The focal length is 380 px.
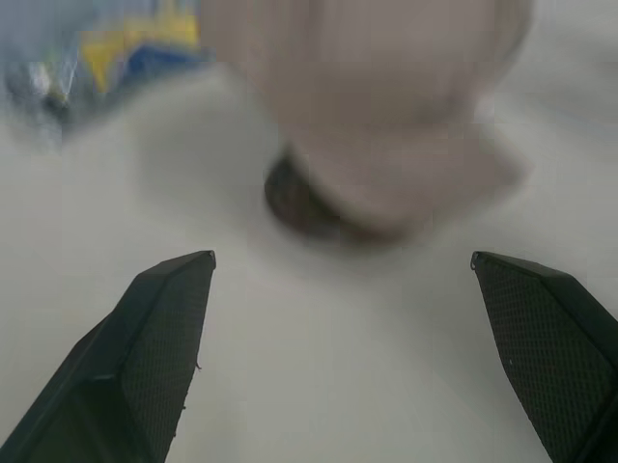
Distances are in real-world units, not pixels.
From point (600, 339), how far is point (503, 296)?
2.7cm

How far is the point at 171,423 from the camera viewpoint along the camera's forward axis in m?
0.07

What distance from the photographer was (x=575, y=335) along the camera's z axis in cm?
6.5

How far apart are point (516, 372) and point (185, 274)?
75mm

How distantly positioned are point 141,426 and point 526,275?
3.13 inches

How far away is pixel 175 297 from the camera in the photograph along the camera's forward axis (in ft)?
0.25

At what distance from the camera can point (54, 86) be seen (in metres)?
0.44

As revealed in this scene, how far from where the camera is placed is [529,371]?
0.08 m

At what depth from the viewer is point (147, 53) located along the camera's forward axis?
476mm

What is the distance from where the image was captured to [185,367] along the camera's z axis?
80mm

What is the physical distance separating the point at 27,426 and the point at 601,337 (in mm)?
89

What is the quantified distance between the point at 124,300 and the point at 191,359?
23mm

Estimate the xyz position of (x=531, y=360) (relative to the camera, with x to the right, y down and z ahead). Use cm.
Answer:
(4.6, 2.6, 7.7)

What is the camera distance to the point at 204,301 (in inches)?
3.77

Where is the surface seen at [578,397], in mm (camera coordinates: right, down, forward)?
(46, 28, 64)

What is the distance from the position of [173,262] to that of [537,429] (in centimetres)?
8.4

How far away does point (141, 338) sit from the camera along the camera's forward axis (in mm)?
62

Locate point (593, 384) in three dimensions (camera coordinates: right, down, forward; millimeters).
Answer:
(46, 25, 61)
